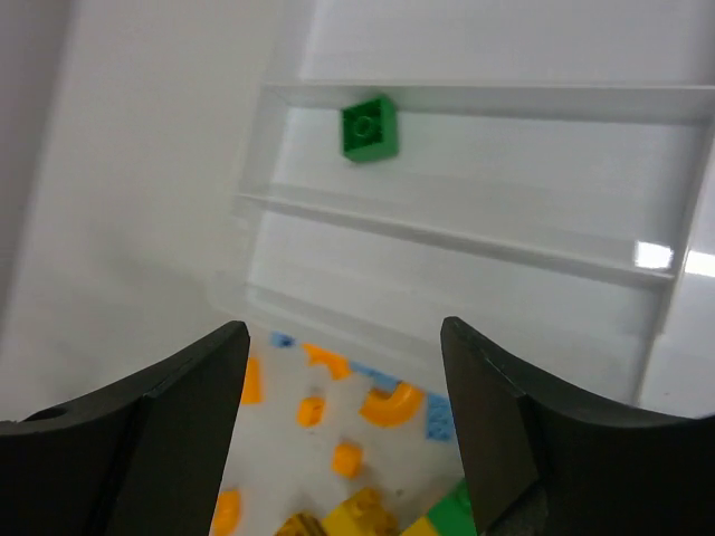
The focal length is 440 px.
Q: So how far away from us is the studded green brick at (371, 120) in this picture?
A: Estimated at 28.7 cm.
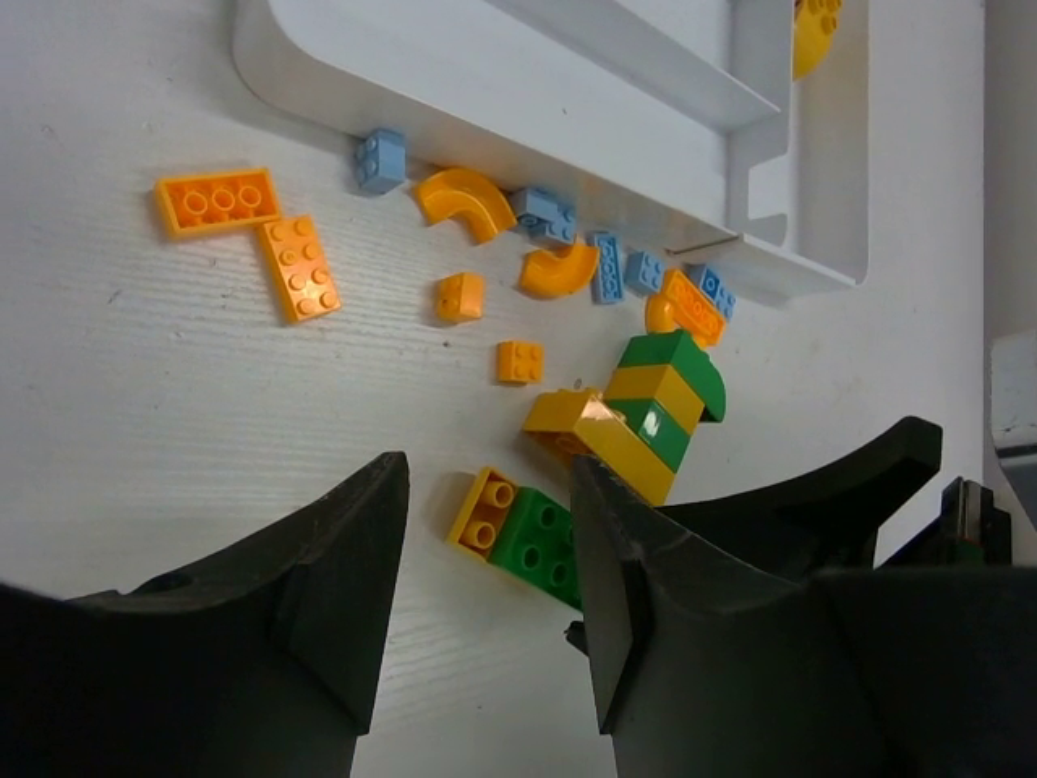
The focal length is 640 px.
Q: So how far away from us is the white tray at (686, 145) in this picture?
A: Estimated at 33.2 cm.
